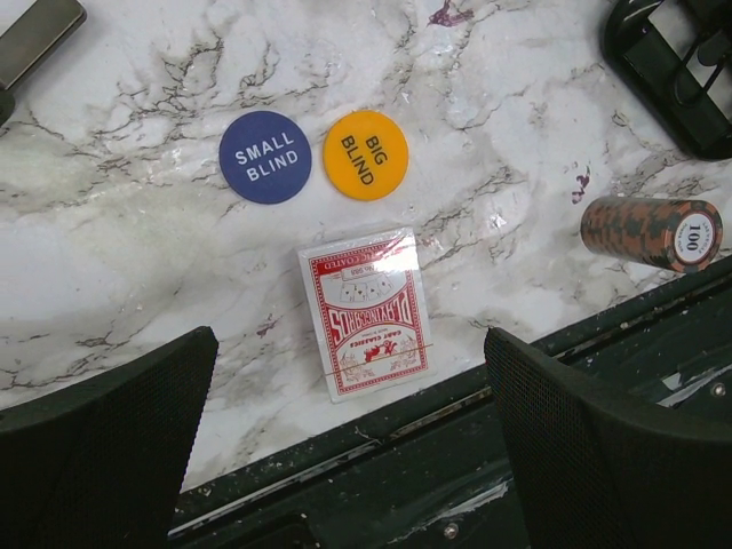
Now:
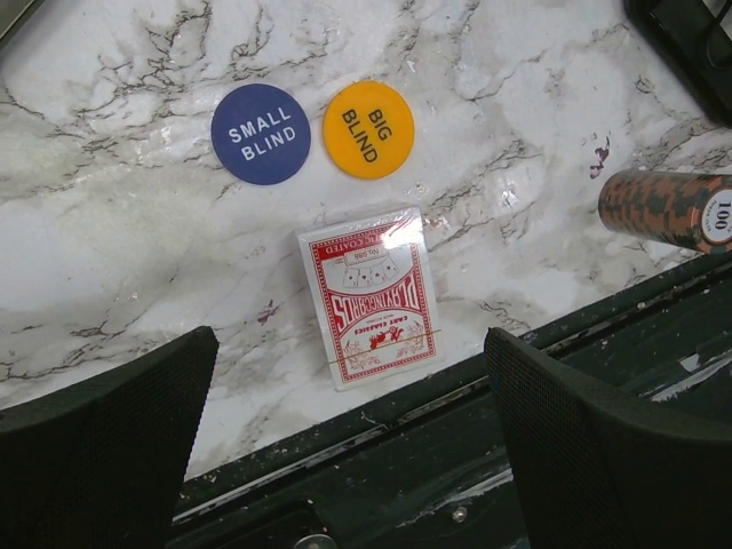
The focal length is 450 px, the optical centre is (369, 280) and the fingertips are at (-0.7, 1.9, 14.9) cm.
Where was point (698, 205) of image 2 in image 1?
[670, 227]
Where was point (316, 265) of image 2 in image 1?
[314, 280]
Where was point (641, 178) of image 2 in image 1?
[619, 204]
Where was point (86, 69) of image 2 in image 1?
[105, 94]
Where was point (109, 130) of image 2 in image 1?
[123, 151]
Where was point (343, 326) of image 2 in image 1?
[340, 339]
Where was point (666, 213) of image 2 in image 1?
[642, 235]
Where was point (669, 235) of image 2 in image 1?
[646, 255]
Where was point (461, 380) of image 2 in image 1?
[452, 396]
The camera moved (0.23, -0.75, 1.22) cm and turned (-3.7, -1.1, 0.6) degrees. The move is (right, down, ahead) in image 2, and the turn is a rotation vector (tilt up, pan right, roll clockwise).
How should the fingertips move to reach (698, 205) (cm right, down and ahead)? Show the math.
Same point in image 1: (670, 227)
Lens distortion: small, but the parallax is too slight for a reliable depth
Estimated depth ≈ 21.8 cm
Right of the camera ≈ 16.2 cm
Down from the camera ≈ -3.7 cm
From the fingertips = (right, down, depth) − fingertips = (16.2, -3.7, 21.8) − (-0.7, 1.9, 14.9) = (16.9, -5.6, 6.9) cm
Is that point where the fingertips would close? no
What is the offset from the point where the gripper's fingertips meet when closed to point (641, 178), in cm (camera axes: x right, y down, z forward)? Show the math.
Same point in image 1: (619, 204)
Lens distortion: small
Corrected for the turn = (619, 204) rotated by (3.7, 1.1, -0.6) degrees = (633, 170)
Shift in x = 633 − 641 = -8 px, too small to triangulate
Estimated depth ≈ 25.6 cm
Right of the camera = (x − centre x) × depth ÷ focal length = (641 − 369) × 25.6 ÷ 450 = 15.5 cm
Down from the camera = (y − centre y) × depth ÷ focal length = (178 − 280) × 25.6 ÷ 450 = -5.8 cm
From the fingertips = (right, down, depth) − fingertips = (15.5, -5.8, 25.6) − (-0.7, 1.9, 14.9) = (16.2, -7.7, 10.7) cm
Is that point where the fingertips would close? no
